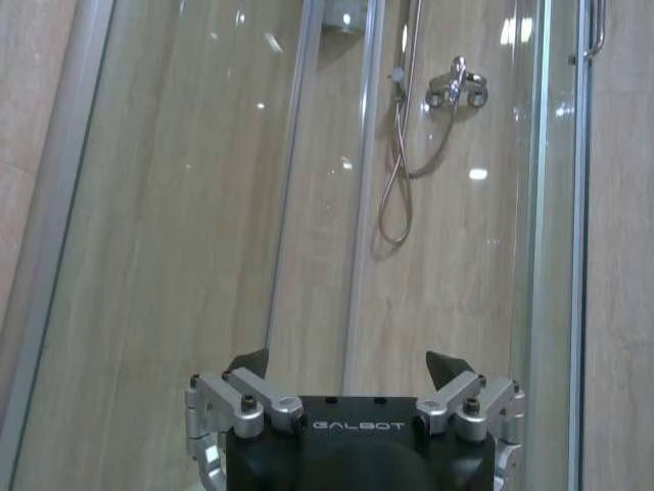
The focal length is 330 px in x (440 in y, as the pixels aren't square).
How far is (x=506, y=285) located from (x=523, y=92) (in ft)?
1.53

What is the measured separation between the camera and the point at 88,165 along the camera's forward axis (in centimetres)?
45.5

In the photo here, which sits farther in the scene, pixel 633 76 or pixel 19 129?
pixel 633 76

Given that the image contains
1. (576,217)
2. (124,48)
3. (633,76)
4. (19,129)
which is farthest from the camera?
(633,76)

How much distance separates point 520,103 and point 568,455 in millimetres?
803

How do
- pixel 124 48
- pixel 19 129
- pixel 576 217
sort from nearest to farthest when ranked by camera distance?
pixel 19 129 < pixel 124 48 < pixel 576 217

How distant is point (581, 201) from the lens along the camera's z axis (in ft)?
2.09

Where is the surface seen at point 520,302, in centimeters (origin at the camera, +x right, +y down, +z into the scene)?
(55.7, 11.4, 96.0)

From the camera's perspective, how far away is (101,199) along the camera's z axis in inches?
18.11

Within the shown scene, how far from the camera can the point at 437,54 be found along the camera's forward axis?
1.15 m

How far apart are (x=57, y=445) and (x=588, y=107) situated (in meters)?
0.99

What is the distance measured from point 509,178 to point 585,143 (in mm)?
380

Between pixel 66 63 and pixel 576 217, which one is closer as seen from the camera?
pixel 66 63

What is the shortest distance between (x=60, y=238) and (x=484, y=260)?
1006mm

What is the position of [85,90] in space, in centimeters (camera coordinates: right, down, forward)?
(-34.0, -16.7, 46.3)

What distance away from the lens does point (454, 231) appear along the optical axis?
104.5cm

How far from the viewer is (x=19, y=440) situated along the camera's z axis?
15.86 inches

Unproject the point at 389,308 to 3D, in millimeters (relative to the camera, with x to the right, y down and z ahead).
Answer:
(192, 138, 1051)

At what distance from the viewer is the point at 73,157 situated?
1.478ft

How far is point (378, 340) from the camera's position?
1043 millimetres

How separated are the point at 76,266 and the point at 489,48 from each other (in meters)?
1.22

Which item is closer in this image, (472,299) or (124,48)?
(124,48)

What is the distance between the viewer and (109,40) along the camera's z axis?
1.577 feet
